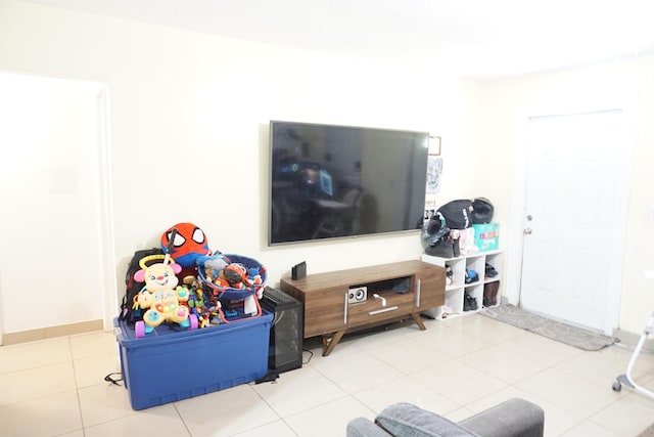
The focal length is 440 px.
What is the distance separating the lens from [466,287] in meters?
4.27

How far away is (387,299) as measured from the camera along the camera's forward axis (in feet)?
11.8

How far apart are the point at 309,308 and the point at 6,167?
8.15 feet

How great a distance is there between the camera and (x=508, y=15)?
8.44ft

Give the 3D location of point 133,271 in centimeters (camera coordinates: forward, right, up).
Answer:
(275, -122, -34)

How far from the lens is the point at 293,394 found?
2.72 m

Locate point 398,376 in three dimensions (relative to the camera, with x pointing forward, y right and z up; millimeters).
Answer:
(2994, 488, -1082)

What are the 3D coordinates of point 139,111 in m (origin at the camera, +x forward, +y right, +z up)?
(2.85, -1.23, 0.70)

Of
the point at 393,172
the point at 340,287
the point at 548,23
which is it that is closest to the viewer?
the point at 548,23

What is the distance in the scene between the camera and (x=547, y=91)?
406 centimetres

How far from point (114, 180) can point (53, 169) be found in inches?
38.6

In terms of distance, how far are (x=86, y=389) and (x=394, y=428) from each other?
2.28 metres

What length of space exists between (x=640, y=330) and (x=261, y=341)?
3.02 metres

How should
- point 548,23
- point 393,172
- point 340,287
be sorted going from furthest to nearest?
point 393,172
point 340,287
point 548,23

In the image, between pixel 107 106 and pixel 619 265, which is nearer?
pixel 107 106

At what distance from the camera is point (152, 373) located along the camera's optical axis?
249 cm

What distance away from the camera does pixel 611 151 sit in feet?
12.0

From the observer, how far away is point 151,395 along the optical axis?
2.51 metres

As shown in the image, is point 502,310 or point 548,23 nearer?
point 548,23

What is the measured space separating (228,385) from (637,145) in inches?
141

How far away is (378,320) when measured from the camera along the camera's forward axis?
3.52 metres

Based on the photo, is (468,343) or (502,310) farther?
(502,310)

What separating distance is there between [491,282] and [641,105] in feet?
6.62
